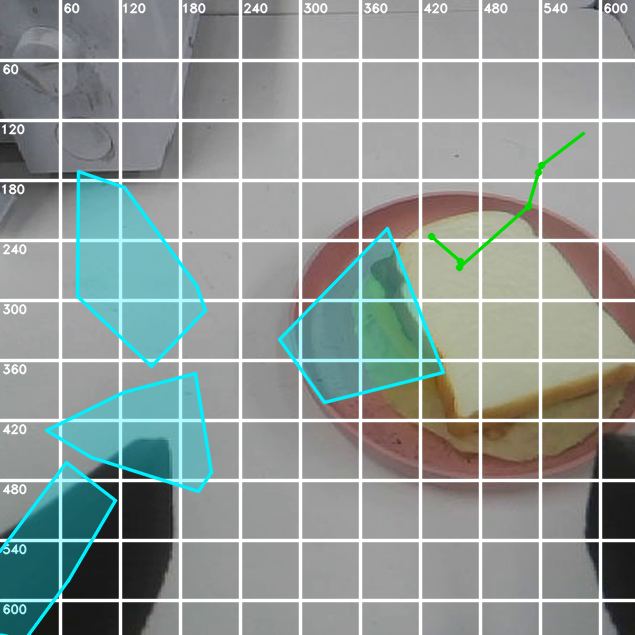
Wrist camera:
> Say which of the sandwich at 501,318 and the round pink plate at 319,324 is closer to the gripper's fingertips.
sandwich
